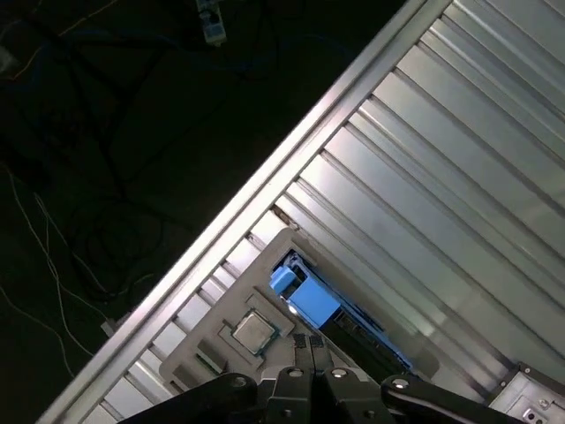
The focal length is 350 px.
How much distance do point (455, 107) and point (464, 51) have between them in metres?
0.062

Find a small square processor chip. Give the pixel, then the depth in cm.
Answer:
(253, 332), 35.2 cm

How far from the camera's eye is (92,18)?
1.225 m

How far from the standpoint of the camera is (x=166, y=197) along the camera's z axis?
1212 mm

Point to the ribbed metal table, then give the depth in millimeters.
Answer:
[458,177], 372 millimeters

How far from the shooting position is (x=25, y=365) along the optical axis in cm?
123.2

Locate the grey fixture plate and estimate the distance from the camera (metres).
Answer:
[222,308], 0.365 metres

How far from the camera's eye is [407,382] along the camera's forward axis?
0.107 m

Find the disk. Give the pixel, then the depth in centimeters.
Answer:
(305, 296), 21.3 centimeters

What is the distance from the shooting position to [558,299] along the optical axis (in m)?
0.365

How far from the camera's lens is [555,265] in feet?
1.202

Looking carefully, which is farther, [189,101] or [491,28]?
[189,101]

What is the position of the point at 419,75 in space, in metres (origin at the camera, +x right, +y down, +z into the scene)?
(0.149, -0.153, 0.376)

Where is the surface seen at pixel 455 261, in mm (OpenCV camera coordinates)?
(184, 47, 369)

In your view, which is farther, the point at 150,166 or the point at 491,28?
the point at 150,166

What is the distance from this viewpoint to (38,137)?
4.025 ft

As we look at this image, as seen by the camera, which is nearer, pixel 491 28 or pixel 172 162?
pixel 491 28

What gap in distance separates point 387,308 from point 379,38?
291 millimetres

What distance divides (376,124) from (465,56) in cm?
12.2

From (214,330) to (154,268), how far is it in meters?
0.933

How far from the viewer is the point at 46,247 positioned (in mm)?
1233
